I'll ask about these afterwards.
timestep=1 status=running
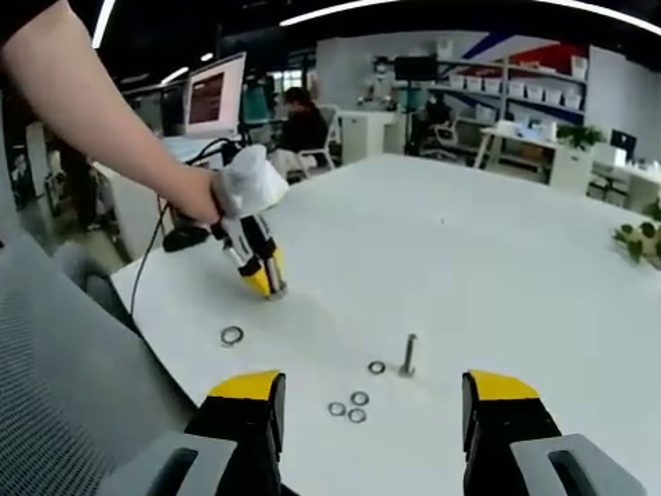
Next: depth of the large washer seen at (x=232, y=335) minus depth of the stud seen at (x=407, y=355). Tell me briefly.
Roughly 0.09 m farther from the camera.
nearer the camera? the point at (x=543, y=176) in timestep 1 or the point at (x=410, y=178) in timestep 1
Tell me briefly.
The point at (x=410, y=178) in timestep 1, it seems.
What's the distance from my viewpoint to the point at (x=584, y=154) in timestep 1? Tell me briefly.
Close to 1.85 m.
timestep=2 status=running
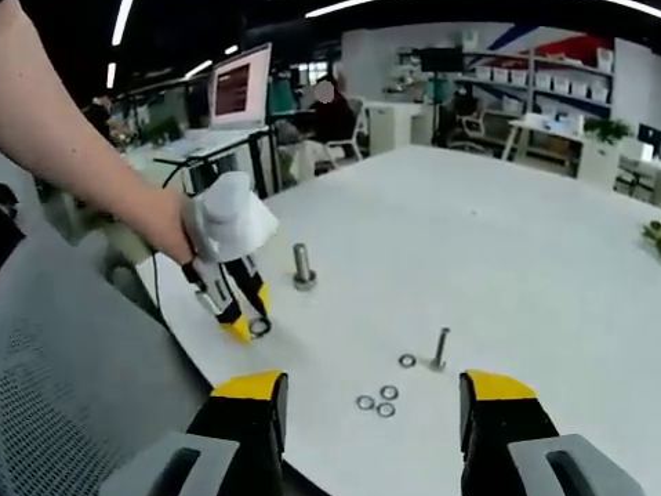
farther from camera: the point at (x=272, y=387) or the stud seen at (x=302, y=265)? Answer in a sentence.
It's the stud seen at (x=302, y=265).
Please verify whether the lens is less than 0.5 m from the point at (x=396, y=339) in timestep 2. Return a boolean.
True
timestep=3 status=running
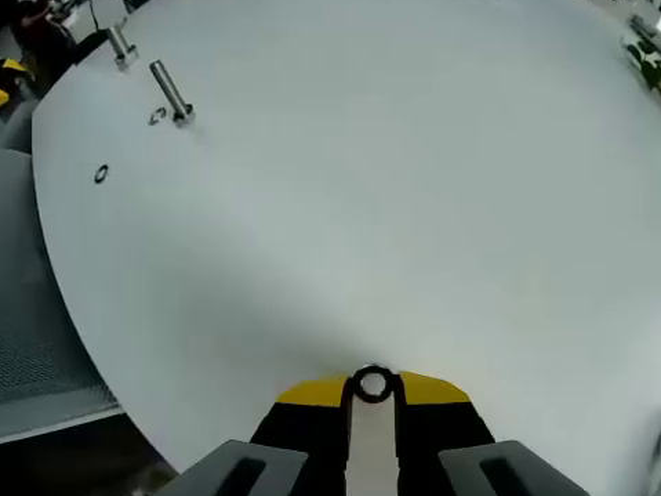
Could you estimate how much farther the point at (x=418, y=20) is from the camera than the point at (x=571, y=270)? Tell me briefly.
Just about 0.09 m.
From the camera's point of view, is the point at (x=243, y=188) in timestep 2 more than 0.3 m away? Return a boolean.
False
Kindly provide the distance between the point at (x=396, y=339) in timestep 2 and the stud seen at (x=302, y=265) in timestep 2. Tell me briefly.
Estimated: 0.17 m.
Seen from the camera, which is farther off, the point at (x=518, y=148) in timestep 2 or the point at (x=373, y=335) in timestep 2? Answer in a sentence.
The point at (x=518, y=148) in timestep 2 is deeper.
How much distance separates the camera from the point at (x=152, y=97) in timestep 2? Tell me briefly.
Maybe 4.36 m.
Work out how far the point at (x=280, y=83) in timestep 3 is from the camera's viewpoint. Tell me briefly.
0.20 m from the camera.
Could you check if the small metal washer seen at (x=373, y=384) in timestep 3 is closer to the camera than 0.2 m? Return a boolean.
True
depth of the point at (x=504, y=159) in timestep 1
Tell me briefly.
Approximately 4.20 m.
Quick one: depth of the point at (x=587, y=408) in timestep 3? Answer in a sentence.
I'd say 0.10 m.
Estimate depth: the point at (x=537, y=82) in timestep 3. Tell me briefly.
Approximately 0.19 m.
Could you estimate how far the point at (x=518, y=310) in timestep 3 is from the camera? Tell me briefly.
0.13 m or so.
